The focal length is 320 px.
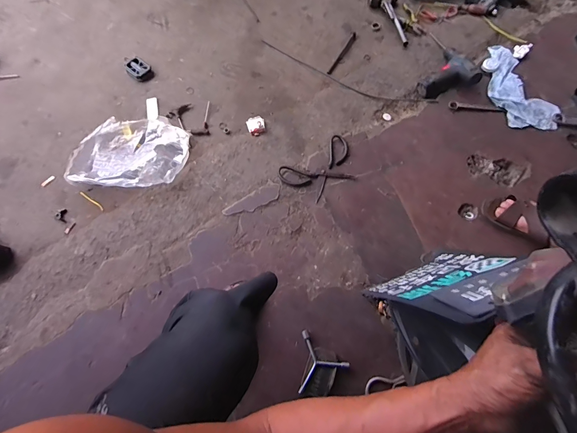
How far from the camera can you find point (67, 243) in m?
0.86

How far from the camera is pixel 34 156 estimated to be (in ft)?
3.21

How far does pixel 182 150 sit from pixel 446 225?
0.80m

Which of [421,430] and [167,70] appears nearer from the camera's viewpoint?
[421,430]

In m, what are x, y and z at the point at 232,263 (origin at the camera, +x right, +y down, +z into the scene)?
(-0.144, 0.122, 0.818)

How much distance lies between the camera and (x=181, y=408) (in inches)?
12.79

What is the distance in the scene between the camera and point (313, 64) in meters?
1.12

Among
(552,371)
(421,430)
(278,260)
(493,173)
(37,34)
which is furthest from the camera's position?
(37,34)

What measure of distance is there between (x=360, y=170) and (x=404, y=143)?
7.11 inches

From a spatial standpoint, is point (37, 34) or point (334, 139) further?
point (37, 34)

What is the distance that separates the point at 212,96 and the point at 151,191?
393 millimetres

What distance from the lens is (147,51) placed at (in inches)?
45.27

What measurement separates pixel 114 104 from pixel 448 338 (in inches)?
45.49

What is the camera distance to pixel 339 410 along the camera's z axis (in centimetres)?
31.6

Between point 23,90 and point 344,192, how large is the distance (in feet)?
3.77

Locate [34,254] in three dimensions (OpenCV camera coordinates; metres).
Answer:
(-0.714, 0.106, 0.886)

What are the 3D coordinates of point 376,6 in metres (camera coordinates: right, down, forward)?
(0.337, -0.803, 1.207)

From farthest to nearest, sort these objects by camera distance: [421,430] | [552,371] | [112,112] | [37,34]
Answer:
[37,34] → [112,112] → [421,430] → [552,371]

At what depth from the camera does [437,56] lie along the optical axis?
1064 mm

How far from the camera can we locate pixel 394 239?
32.63 inches

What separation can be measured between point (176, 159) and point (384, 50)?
32.29 inches

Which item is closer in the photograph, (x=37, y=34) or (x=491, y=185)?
(x=491, y=185)

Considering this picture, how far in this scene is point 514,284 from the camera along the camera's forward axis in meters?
0.29
